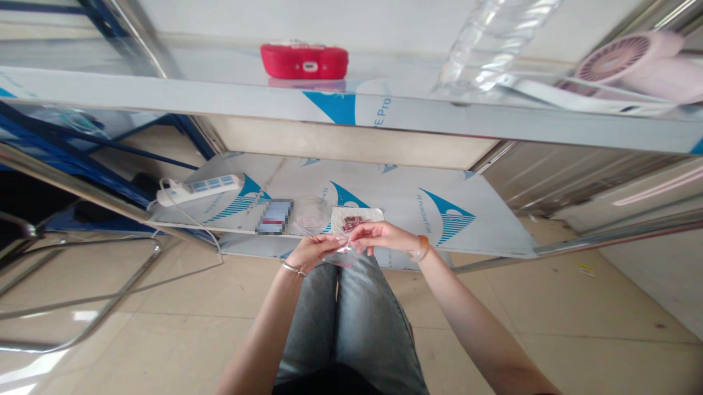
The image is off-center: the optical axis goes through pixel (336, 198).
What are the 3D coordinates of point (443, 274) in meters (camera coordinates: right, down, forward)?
(0.169, 0.158, 0.276)

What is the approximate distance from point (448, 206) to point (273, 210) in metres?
0.603

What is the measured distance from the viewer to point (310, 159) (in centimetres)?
80.1

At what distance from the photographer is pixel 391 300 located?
0.400m

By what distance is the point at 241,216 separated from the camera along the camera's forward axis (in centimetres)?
54.8

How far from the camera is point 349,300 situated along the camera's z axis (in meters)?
0.400

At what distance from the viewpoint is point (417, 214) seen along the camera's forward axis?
0.590 meters

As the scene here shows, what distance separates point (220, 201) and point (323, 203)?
13.69 inches

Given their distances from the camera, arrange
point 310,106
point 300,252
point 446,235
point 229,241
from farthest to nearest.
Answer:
point 229,241 > point 446,235 > point 300,252 > point 310,106

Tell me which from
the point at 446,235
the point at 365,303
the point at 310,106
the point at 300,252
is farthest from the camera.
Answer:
the point at 446,235

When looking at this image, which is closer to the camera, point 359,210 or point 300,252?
point 300,252

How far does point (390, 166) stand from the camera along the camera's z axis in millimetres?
783

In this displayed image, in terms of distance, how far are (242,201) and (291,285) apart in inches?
17.04

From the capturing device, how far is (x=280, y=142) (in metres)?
0.763

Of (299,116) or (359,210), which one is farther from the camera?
(359,210)

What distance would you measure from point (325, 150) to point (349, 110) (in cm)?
65.1

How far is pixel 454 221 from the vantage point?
56.9cm

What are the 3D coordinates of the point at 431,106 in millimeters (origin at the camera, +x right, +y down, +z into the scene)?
(83, -106, 151)

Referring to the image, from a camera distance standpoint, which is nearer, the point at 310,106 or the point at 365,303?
the point at 310,106

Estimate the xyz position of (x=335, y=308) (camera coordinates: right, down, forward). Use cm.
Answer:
(0.0, 34.2, 40.8)

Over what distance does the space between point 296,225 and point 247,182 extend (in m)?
0.313

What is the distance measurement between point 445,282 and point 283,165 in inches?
28.48

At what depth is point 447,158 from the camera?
74.0 cm
